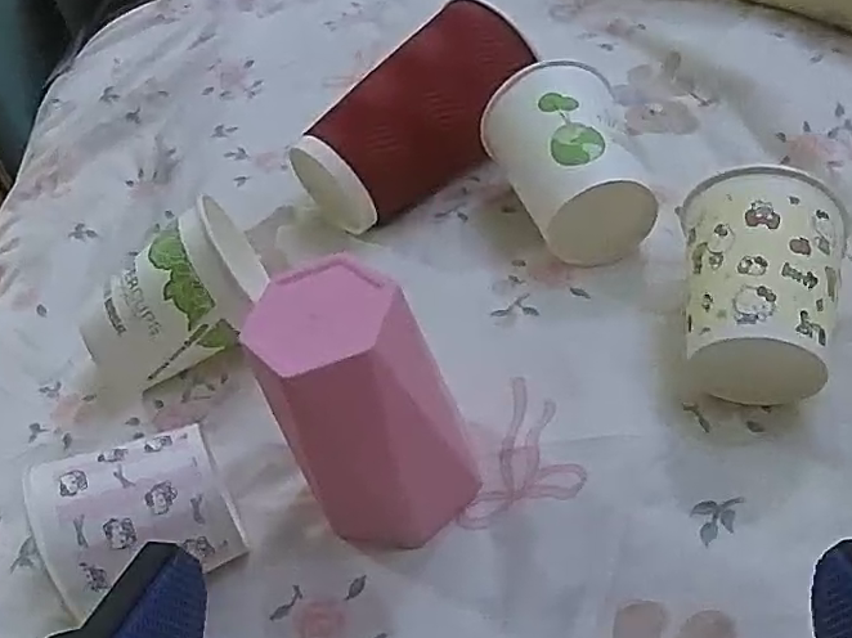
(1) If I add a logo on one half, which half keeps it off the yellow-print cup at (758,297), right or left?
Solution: left
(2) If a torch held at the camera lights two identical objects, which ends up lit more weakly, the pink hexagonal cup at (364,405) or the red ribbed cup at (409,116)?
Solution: the red ribbed cup
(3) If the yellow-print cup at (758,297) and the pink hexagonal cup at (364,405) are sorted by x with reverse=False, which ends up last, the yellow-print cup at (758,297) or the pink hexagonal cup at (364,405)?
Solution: the yellow-print cup
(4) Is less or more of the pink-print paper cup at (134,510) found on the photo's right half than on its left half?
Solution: less
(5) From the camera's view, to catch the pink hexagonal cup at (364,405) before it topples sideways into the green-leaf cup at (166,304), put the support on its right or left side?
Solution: left
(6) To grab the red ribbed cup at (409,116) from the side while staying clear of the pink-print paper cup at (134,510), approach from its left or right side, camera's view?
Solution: right
